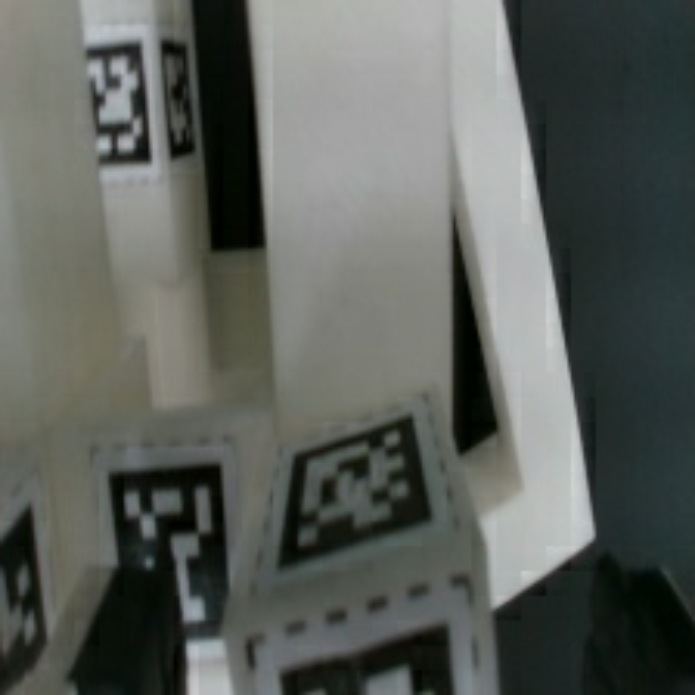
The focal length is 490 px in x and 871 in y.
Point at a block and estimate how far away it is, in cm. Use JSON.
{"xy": [361, 575], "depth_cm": 5.7}
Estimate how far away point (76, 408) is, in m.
0.089
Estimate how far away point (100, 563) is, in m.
0.086
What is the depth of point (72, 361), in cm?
9.2
